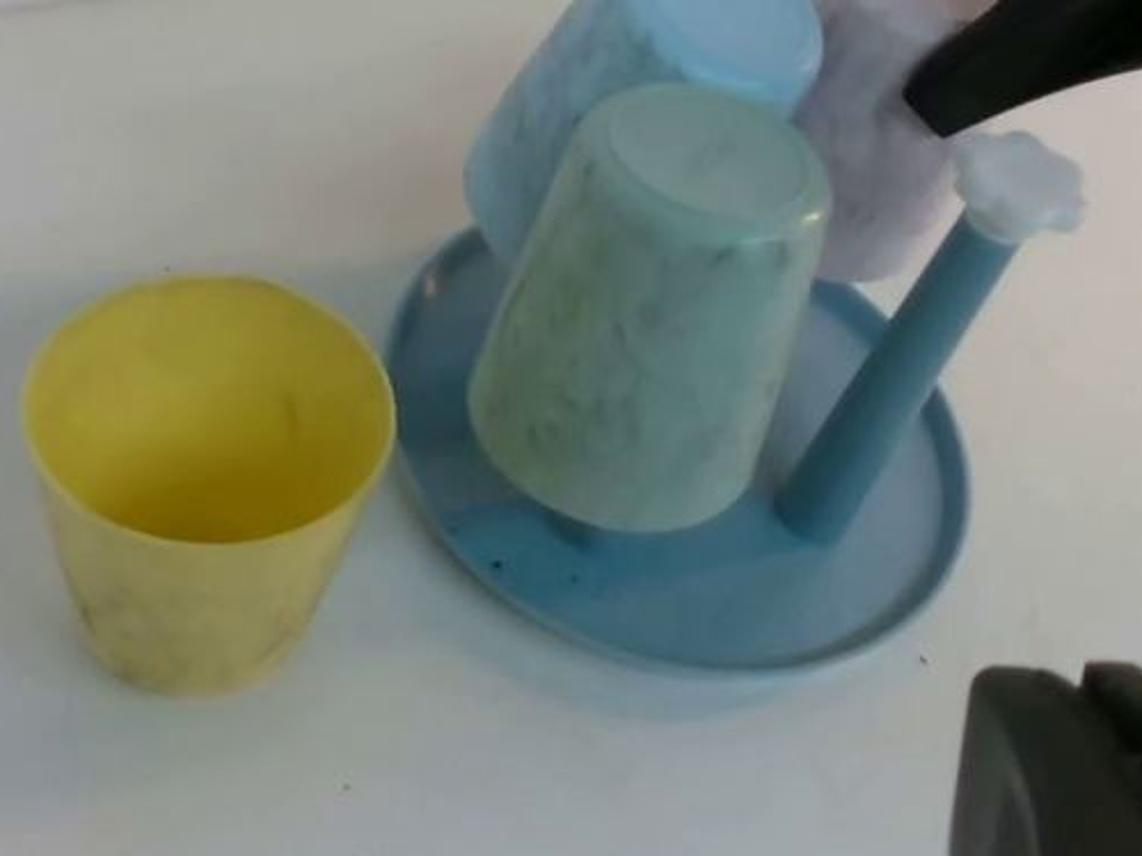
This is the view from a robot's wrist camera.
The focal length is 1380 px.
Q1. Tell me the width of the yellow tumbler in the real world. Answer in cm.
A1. 7.7 cm

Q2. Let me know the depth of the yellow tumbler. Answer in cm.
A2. 36.1 cm

